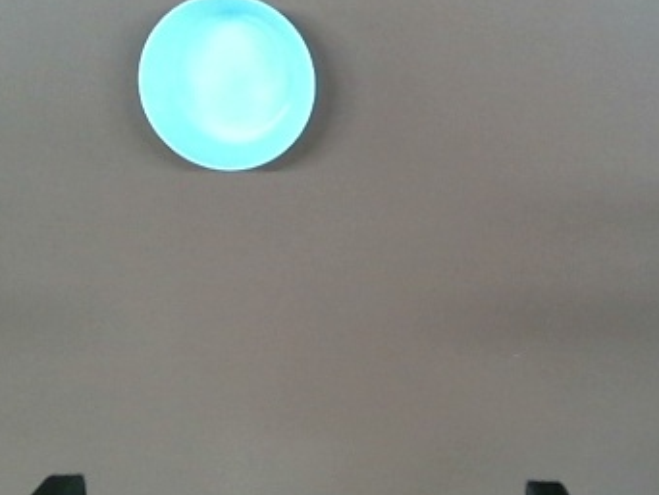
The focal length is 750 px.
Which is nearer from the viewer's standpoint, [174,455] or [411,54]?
[411,54]

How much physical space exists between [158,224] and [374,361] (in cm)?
20.4

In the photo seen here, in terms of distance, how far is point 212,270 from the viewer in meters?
0.592

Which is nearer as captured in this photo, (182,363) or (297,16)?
(297,16)

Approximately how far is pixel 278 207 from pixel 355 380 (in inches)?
6.24

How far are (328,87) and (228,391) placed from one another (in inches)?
10.28

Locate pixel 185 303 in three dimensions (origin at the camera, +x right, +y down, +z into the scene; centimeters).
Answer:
(-11.4, 4.4, 60.0)

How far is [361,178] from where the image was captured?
0.571m

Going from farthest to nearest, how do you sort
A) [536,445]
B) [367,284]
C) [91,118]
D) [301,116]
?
1. [536,445]
2. [367,284]
3. [91,118]
4. [301,116]

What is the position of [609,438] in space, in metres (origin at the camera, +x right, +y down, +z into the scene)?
(0.241, 0.164, 0.634)

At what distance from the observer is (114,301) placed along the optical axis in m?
0.599

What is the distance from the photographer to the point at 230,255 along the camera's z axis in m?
0.588

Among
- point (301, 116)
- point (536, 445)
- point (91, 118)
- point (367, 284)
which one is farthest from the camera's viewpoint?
point (536, 445)

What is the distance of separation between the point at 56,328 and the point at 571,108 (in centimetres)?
43.8

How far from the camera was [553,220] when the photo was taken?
1.900 ft

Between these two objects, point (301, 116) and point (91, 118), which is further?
point (91, 118)

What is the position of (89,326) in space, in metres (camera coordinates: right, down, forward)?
(-0.191, 0.063, 0.605)

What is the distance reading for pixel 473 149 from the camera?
1.850ft

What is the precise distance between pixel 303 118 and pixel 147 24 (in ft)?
0.447

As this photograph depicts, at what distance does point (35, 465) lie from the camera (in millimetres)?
642

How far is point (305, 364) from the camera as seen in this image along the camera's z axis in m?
0.615

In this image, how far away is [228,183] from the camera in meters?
0.573

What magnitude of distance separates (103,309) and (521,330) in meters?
0.337
